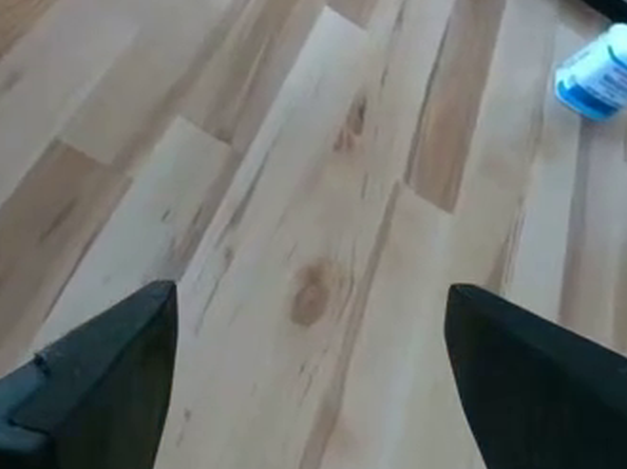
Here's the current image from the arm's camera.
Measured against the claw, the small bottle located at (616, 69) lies right.
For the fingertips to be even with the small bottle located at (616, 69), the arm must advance 14 inches.
